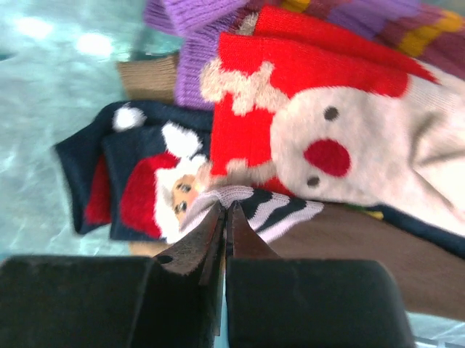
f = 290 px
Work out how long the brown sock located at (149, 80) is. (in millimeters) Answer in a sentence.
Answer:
The actual length of the brown sock located at (149, 80) is close to 26 millimeters.
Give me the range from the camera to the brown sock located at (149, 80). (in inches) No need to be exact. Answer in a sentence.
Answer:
In camera coordinates, the brown sock located at (149, 80) has a depth of 6 inches.
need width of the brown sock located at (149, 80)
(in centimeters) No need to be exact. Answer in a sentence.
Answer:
The true width of the brown sock located at (149, 80) is 2 centimeters.
